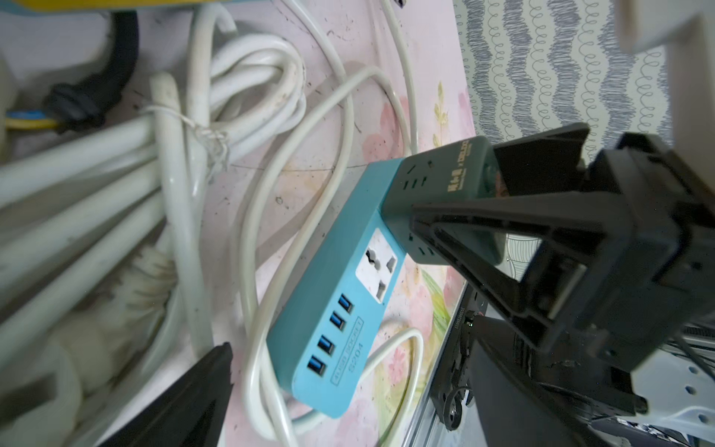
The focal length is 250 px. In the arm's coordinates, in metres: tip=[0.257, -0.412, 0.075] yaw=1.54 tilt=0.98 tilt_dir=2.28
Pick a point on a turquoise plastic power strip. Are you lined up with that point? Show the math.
Turquoise plastic power strip: pixel (321, 337)
Spot straight below the gripper: (291, 335)
Gap right in the picture ≈ 0.012 m
Gap up in the picture ≈ -0.002 m
Picture right, in the arm's axes = (cos(yaw), sin(yaw)) = (cos(1.54), sin(1.54)) = (0.031, 1.000)
Picture up, in the arm's axes = (-sin(yaw), cos(yaw)) = (-1.000, 0.031)
Move = gap right × picture right + gap up × picture up = 0.012 × (0.031, 1.000) + (-0.002) × (-1.000, 0.031) = (0.002, 0.012) m
New position = tip + move = (0.257, -0.412) + (0.002, 0.012) = (0.259, -0.400) m
Length of the move = √(0.002² + 0.012²) = 0.012 m
Lined up (within 0.02 m)? 0.012 < 0.02, so yes
